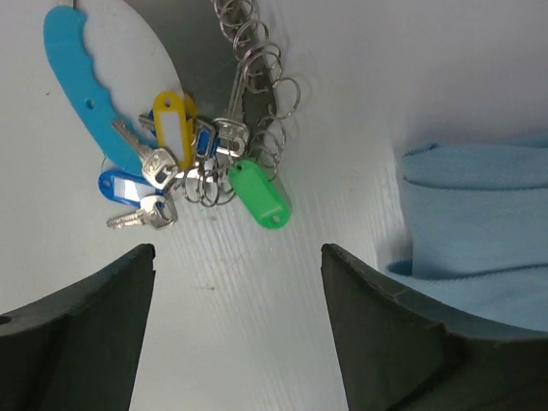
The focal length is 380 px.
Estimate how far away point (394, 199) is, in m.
0.21
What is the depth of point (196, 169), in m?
0.23
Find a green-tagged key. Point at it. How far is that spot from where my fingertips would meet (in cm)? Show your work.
Where the fingertips would meet: at (237, 250), depth ≈ 14.9 cm
Green-tagged key: at (252, 187), depth ≈ 22.2 cm
Ahead = object depth − fingertip depth = 22.2 − 14.9 = 7.3 cm
Right of the fingertips ≈ 0.8 cm
Down from the fingertips ≈ -2.9 cm
Distance = √(ahead² + right² + down²) = √(7.3² + 0.8² + (-2.9)²) = 7.9 cm
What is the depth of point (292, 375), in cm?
26.1
